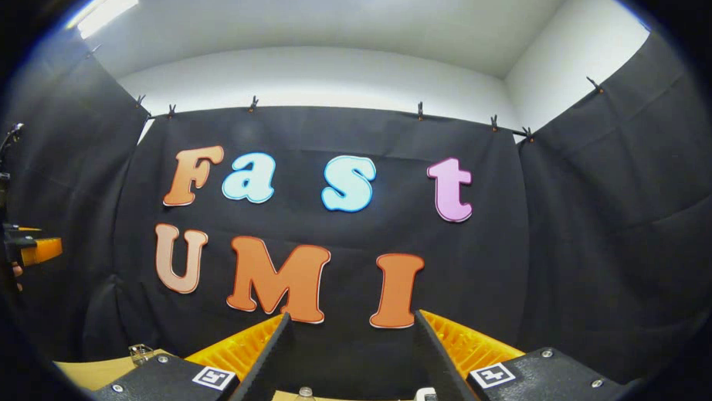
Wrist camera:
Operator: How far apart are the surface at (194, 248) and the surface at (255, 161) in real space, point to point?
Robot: 44.1 centimetres
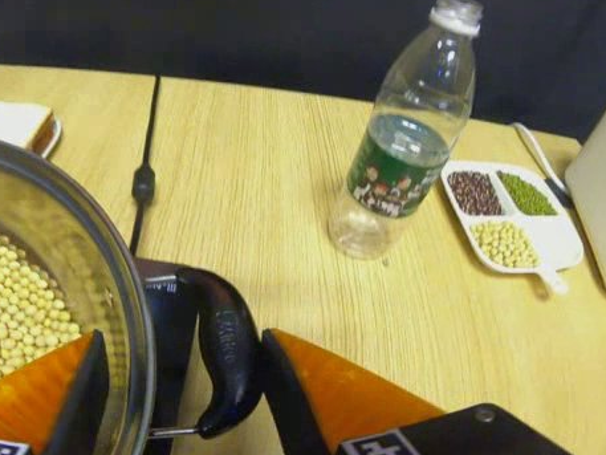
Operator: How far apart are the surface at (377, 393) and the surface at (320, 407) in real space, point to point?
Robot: 1.6 centimetres
